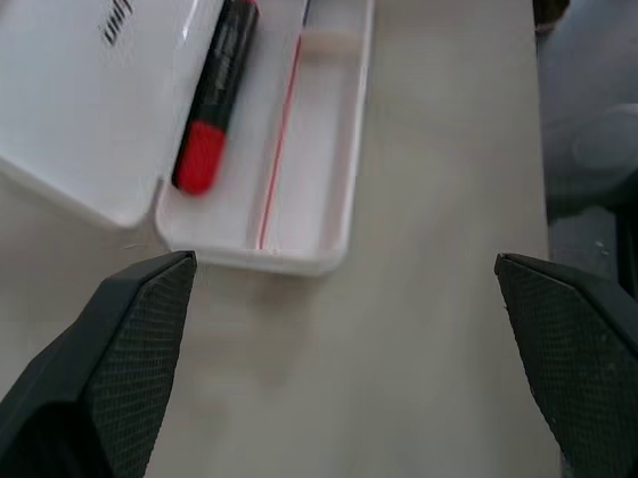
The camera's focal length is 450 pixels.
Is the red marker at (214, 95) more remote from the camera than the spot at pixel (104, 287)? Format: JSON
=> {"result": true}
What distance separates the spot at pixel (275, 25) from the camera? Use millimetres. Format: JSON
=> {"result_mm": 251}
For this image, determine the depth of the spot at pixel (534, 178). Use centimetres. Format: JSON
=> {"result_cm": 22.1}
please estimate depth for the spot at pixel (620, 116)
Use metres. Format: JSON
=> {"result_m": 0.395}
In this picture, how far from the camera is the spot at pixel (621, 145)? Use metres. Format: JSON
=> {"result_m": 0.390}
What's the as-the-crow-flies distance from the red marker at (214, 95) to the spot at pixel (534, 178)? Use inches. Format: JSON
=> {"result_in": 6.5}
